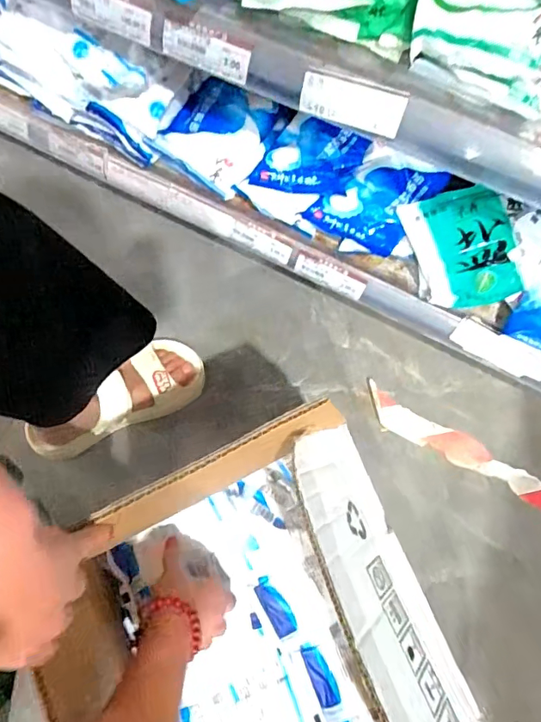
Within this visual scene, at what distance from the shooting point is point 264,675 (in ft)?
1.695

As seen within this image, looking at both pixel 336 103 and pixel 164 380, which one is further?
pixel 164 380

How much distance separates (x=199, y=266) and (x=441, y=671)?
57.9 cm

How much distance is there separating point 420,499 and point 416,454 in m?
0.058

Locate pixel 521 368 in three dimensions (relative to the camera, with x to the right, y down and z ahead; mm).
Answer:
(299, 9, 612)

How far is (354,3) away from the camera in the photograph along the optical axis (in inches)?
15.14

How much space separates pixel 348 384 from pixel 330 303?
0.120 m

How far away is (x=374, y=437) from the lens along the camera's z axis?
693 mm

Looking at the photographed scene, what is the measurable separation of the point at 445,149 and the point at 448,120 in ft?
0.077

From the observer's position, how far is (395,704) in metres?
0.363

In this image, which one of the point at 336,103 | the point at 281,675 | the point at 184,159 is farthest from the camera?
the point at 184,159

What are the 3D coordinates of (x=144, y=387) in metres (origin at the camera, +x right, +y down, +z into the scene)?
(-0.160, 0.033, 0.619)

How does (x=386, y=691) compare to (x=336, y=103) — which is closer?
(x=386, y=691)

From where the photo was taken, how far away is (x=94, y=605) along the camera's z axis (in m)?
0.534

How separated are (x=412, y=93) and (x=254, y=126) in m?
0.232

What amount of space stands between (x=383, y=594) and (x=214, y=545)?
7.23 inches

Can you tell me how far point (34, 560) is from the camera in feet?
0.836

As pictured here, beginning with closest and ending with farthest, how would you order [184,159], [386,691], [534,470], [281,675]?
[386,691] < [281,675] < [184,159] < [534,470]

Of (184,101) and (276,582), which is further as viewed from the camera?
(184,101)

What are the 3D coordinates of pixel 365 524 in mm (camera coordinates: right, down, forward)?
(87, 151, 468)

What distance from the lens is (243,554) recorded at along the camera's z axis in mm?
531

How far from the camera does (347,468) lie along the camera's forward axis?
490 mm

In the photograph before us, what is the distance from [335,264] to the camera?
2.019 feet
